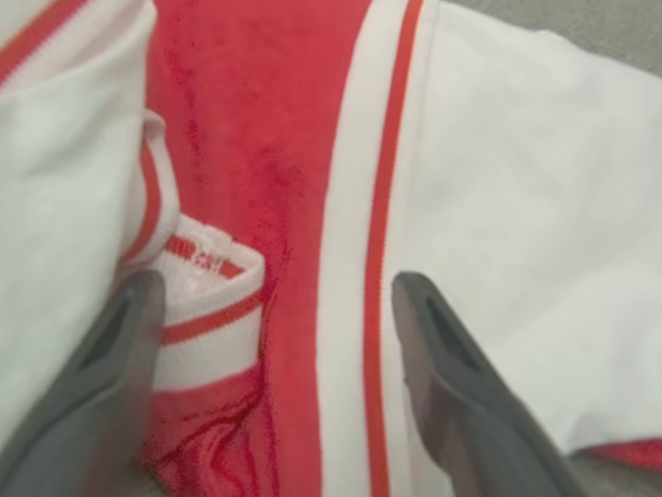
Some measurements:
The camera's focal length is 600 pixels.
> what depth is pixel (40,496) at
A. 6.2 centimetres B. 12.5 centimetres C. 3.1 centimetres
A. 6.2 centimetres
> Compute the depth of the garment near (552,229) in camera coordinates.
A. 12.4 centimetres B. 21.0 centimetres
A. 12.4 centimetres
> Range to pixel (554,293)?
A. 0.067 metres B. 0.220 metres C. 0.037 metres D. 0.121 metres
D. 0.121 metres
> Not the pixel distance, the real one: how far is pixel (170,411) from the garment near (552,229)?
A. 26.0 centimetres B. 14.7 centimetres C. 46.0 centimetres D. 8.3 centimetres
D. 8.3 centimetres
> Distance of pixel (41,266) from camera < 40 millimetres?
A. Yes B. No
B. No
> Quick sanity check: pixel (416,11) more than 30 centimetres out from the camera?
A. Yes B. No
B. No
